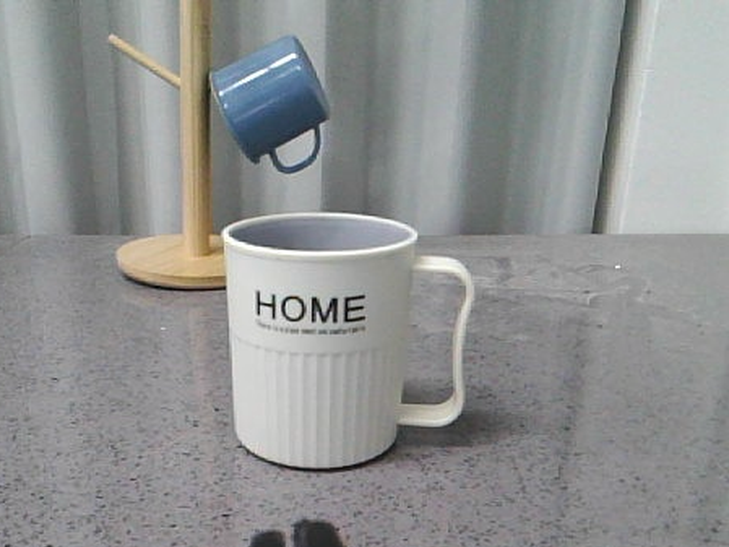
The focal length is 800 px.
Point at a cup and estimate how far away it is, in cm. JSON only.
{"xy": [319, 340], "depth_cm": 31.8}
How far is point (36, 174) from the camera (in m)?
0.763
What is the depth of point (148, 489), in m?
0.328
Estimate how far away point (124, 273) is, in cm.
63.7
